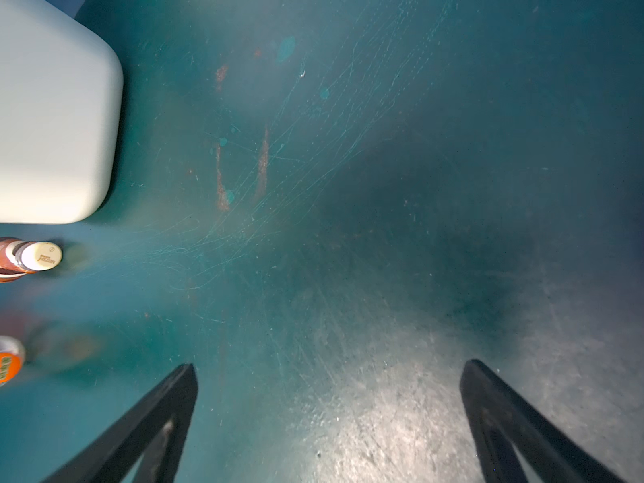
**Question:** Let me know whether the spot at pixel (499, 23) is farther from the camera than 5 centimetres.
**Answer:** Yes

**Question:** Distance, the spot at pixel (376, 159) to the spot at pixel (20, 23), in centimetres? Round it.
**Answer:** 31 centimetres

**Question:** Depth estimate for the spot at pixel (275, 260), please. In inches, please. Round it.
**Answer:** 8 inches

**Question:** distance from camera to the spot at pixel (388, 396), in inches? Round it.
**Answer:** 6 inches

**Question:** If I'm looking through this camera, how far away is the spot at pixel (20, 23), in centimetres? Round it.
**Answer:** 21 centimetres

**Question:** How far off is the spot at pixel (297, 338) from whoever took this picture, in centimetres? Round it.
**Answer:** 18 centimetres

